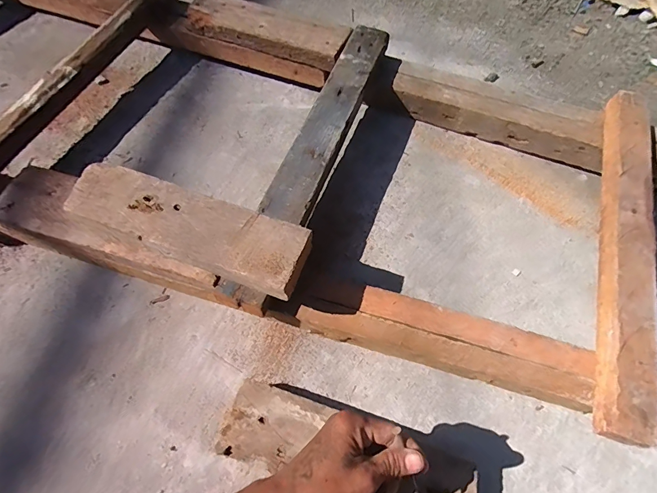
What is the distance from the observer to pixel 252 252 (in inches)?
16.53

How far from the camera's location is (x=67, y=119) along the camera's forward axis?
678mm

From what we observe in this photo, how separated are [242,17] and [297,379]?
2.266ft

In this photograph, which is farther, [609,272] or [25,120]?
[25,120]

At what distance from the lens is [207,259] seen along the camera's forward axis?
41.7 centimetres

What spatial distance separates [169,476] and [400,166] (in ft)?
1.868

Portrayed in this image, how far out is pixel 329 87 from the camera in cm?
63.5

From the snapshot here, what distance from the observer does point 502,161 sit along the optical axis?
2.311 ft

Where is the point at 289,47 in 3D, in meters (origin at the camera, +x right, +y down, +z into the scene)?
(-0.073, -0.374, 0.712)

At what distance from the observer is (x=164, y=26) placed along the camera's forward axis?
0.814m

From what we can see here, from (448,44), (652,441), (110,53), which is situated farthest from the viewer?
(448,44)

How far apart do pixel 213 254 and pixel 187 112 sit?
41.4 centimetres

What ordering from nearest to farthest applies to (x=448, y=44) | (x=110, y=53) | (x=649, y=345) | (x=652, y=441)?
(x=652, y=441) → (x=649, y=345) → (x=110, y=53) → (x=448, y=44)

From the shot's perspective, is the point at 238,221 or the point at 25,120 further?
the point at 25,120

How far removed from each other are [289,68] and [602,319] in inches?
26.36

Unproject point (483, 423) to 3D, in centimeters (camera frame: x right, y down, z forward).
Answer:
(19.4, 22.3, 47.5)

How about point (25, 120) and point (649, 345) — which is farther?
point (25, 120)

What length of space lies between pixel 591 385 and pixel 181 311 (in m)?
0.529

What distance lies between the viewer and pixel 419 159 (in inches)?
27.45

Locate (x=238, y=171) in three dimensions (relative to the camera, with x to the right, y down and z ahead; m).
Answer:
(-0.155, -0.129, 0.651)

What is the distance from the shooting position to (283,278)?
16.01 inches

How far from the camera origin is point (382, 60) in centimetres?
70.0

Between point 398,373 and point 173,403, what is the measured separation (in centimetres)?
28.6
